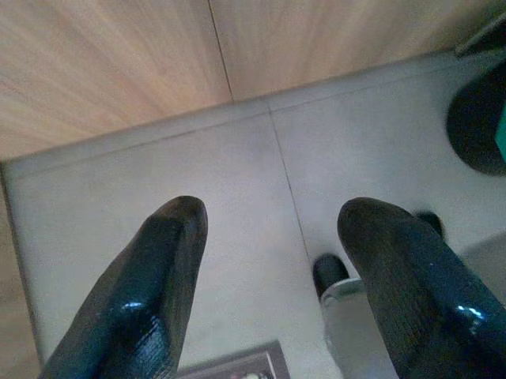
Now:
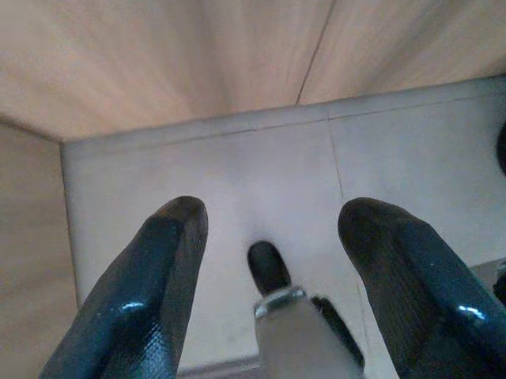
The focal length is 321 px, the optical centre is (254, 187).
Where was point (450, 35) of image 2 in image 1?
[362, 14]
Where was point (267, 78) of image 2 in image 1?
[184, 78]
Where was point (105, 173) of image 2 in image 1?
[49, 189]
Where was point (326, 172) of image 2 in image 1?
[273, 167]
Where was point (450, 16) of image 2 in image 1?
out of view
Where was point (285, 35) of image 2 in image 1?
[172, 33]
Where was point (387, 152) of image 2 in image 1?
[335, 140]
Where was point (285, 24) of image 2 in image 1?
[165, 23]
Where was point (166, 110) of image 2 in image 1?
[95, 120]
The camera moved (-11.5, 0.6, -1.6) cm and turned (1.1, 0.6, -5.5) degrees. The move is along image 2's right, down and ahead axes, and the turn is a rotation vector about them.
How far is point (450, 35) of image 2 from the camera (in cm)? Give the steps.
Same point in image 1: (362, 14)
Lens distortion: small
Without the rotation = (362, 14) rotated by (-1.1, -0.6, 5.5) degrees = (373, 33)
Disparity in x = 373 - 450 = -77 px
Pixels from centre = 373 - 254 = 119 px
Depth = (focal length × move right - pixels from centre × move ahead) / disparity = (321 × (-11.5) - 119 × (-1.6)) / (-77) = (-3691.5 - (-190.4)) / (-77) = -3501.1 / (-77) = 45.5 cm
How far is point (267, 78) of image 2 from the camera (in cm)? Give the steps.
Same point in image 1: (184, 78)
Lens distortion: small
Without the rotation = (184, 78) rotated by (-1.1, -0.6, 5.5) degrees = (191, 78)
Disparity in x = 191 - 267 = -76 px
Pixels from centre = 191 - 254 = -63 px
Depth = (focal length × move right - pixels from centre × move ahead) / disparity = (321 × (-11.5) - (-63) × (-1.6)) / (-76) = (-3691.5 - 100.8) / (-76) = -3792.3 / (-76) = 49.9 cm
